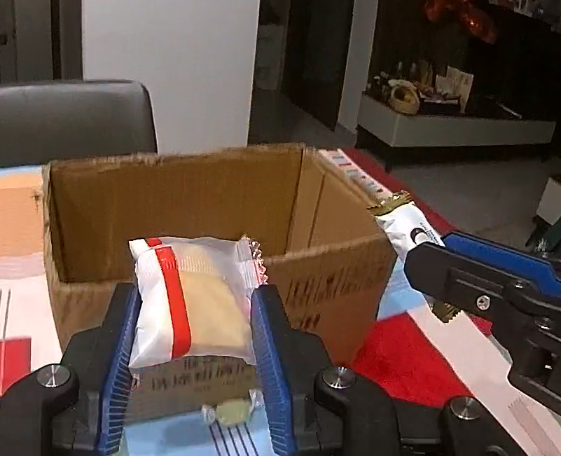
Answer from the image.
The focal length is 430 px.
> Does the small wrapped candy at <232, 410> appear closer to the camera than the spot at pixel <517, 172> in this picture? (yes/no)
Yes
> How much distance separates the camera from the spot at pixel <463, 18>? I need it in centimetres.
230.8 centimetres
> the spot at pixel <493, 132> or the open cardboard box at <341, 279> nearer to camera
The open cardboard box at <341, 279>
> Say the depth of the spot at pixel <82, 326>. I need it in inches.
8.2 inches
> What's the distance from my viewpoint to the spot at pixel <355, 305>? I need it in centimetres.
30.9 centimetres
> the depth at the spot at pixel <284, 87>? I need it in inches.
143.7 inches
